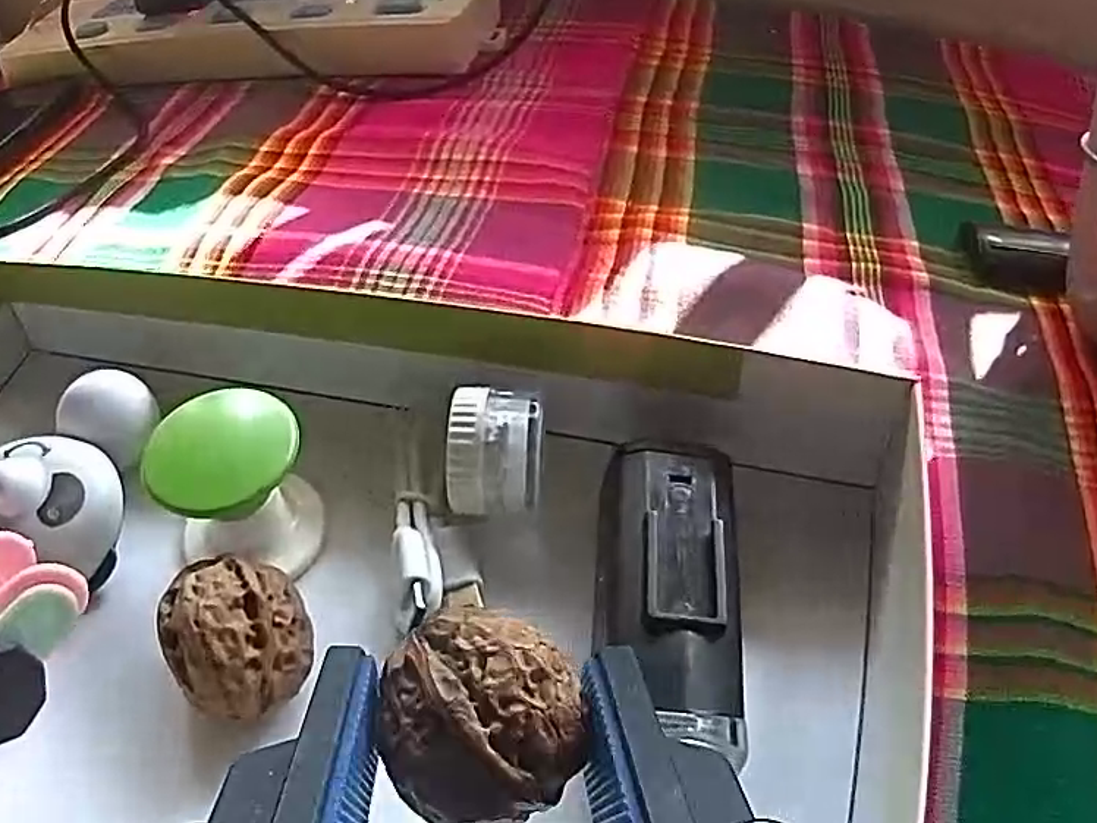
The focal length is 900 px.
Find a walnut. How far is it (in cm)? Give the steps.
Pixel: (235, 627)
Opposite edges: (205, 559), (266, 712)
Size in the image = √((266 − 205)² + (712 − 559)²) = 165 px
Physical size ≈ 3.0 cm
Depth = focal length × physical size ÷ size in the image = 900 × 3.0 ÷ 165 = 16.4 cm
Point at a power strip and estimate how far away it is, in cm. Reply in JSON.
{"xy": [414, 16], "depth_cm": 34.4}
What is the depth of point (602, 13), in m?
0.39
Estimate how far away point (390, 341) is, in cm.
20.3
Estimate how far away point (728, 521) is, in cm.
16.6
